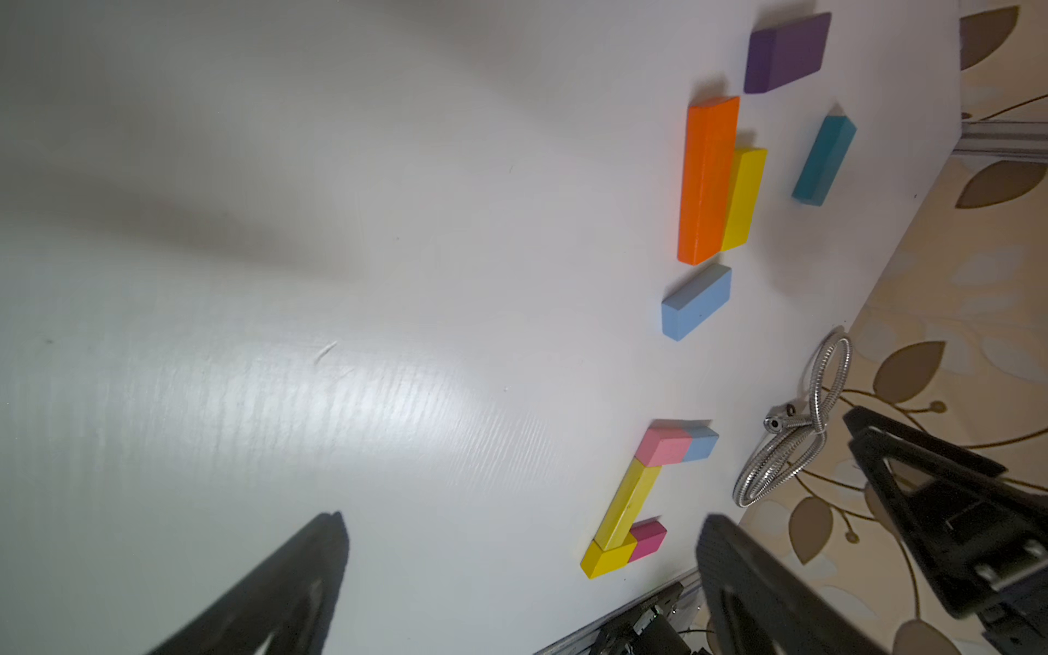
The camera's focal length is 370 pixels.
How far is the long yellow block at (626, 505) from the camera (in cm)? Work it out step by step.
True span ≈ 8.5 cm
Edge pixels: (604, 550), (645, 467)
Apparent span = sqrt((645 - 604)^2 + (550 - 467)^2) = 93 px
Depth = focal length * true span / apparent span = 370 * 8.5 / 93 = 33.8 cm
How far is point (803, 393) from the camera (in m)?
0.552
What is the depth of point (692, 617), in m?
0.687
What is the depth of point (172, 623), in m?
0.155
